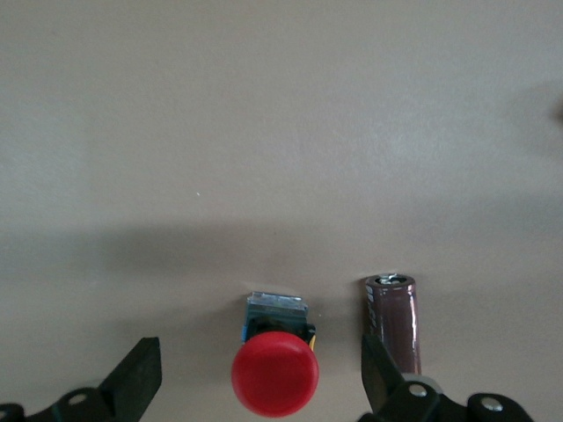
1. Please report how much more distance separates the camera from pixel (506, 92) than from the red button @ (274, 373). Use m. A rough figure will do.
0.06
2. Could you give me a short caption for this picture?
Gripper reaching toward small parts
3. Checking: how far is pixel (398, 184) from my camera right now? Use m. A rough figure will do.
0.22
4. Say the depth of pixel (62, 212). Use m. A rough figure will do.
0.21
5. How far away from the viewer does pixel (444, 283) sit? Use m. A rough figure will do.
0.23
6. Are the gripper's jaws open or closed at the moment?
The gripper's jaws are open.
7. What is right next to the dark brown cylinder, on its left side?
A push button with a round red cap is to the left of the cylinder.
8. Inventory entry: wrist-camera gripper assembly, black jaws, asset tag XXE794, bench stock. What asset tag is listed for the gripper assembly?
The asset tag listed is XXE794.
